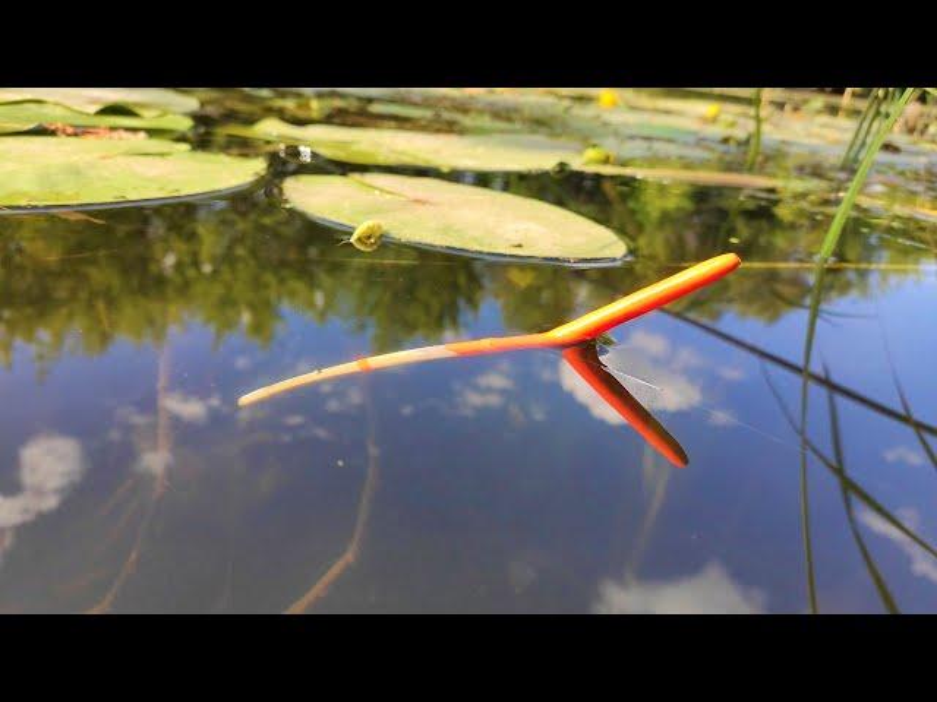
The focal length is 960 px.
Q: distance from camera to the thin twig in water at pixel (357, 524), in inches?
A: About 15 inches.
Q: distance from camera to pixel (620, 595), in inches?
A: About 15 inches.
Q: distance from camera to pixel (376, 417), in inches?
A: About 18 inches.
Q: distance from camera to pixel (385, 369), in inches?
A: About 20 inches.
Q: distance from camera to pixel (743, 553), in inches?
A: About 16 inches.
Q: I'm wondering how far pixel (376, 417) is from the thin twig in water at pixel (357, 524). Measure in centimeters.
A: roughly 8 centimeters
